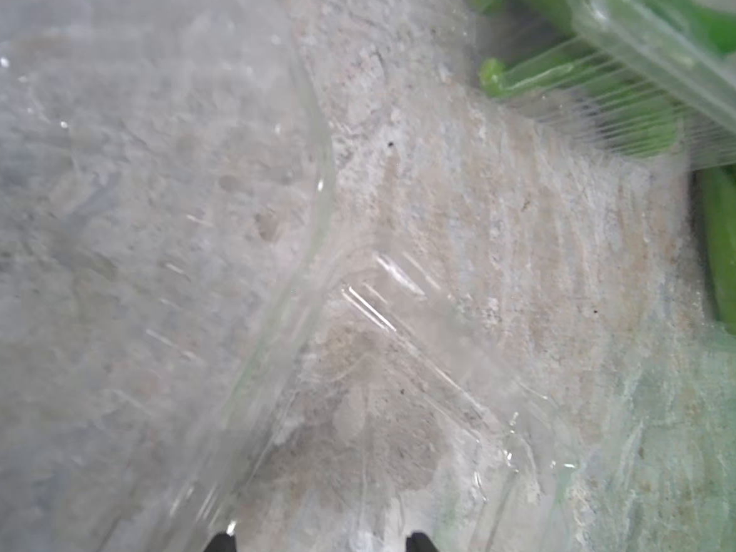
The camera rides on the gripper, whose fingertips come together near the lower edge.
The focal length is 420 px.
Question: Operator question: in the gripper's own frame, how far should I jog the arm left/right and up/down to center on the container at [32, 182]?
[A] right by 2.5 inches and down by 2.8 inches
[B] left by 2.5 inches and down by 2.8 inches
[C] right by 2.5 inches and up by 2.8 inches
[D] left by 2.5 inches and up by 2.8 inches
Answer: D

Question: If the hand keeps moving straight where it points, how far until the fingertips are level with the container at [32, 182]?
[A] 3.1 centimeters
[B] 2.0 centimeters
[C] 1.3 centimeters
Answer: A

